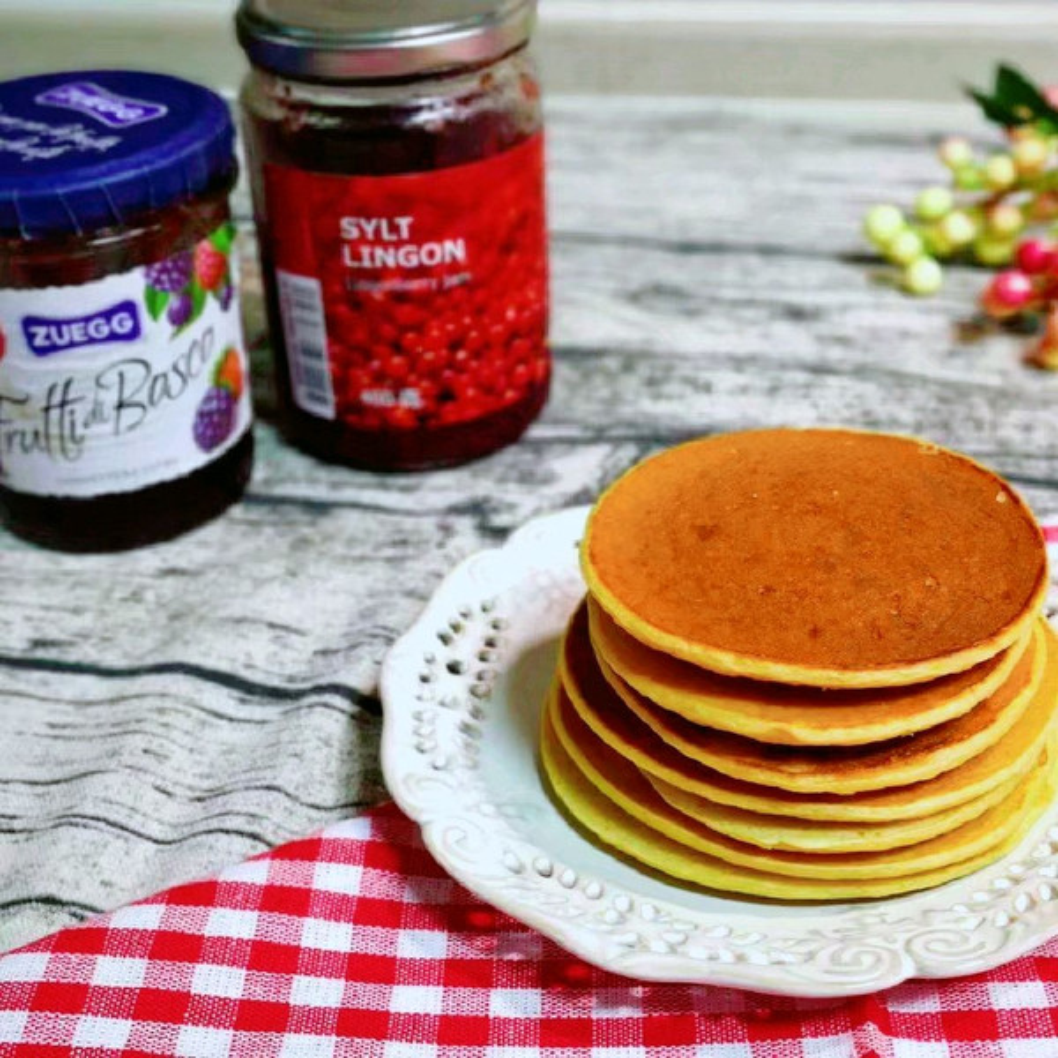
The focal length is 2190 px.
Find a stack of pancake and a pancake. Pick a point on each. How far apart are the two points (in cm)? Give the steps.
Stack of pancake: pixel (806, 667), depth: about 43.3 cm
Pancake: pixel (741, 875), depth: about 44.7 cm
Difference in the image plane: about 4.5 cm
Depth difference = 44.7 - 43.3 = 1.4 cm
Total distance = sqrt(difference in the image plane^2 + depth difference^2) = sqrt(4.5^2 + 1.4^2) = 4.7 cm
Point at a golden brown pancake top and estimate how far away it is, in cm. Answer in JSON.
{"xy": [815, 547], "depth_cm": 46.5}
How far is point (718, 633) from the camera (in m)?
0.443
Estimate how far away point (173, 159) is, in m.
0.543
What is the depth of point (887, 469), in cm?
49.1
